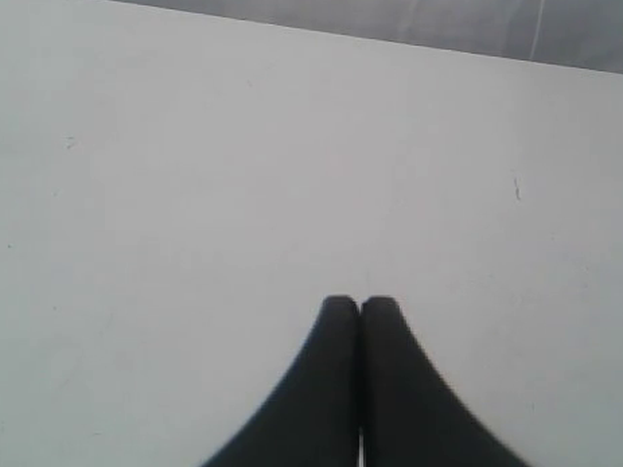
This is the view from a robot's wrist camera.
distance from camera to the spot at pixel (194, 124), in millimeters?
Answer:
Roughly 476 millimeters
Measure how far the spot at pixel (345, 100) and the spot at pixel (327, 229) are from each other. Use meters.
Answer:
Roughly 0.150 meters
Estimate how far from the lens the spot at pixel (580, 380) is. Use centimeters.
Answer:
Roughly 35.1 centimeters
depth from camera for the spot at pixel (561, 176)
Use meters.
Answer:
Roughly 0.467 meters
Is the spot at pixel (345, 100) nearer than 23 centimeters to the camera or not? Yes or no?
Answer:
No
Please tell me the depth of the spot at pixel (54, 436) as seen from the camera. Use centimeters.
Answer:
Roughly 31.0 centimeters
